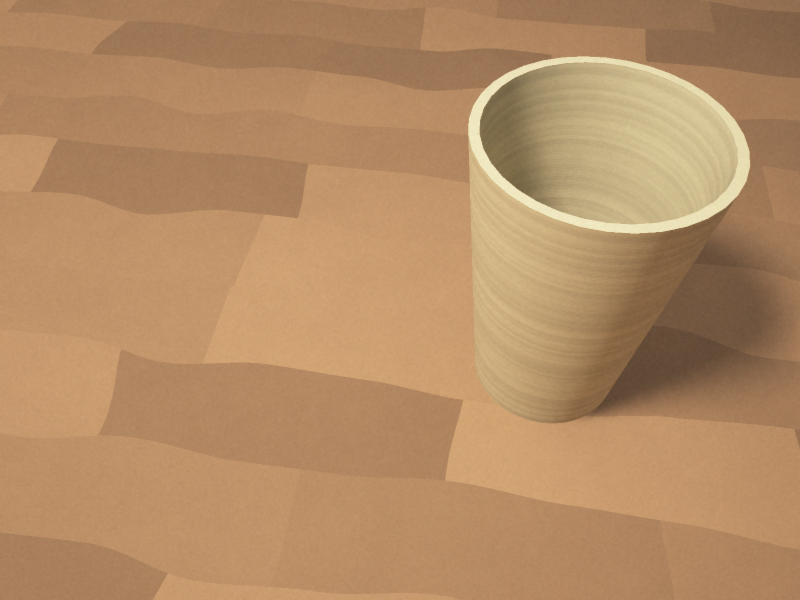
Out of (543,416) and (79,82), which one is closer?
(543,416)

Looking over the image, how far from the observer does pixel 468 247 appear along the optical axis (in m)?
0.319

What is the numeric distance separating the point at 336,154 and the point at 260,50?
0.333ft

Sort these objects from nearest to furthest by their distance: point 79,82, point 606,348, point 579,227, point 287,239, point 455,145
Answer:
point 579,227
point 606,348
point 287,239
point 455,145
point 79,82

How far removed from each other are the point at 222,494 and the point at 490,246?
123 millimetres

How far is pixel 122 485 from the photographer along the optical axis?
0.816ft

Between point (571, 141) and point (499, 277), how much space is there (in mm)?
58

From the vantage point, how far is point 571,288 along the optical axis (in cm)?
19.6

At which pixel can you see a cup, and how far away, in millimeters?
[571, 269], 189 millimeters

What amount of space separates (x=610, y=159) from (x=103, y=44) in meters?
0.312

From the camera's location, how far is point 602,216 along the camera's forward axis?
254mm

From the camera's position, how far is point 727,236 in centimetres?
32.5

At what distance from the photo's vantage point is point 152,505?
0.244 metres

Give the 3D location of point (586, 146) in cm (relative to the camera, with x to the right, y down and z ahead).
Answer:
(6.0, -5.0, 23.9)

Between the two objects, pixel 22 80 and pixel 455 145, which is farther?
pixel 22 80

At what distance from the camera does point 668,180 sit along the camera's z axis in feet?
0.747

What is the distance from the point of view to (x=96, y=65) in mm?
404

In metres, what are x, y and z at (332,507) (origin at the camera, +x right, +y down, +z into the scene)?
(-0.022, 0.069, 0.244)
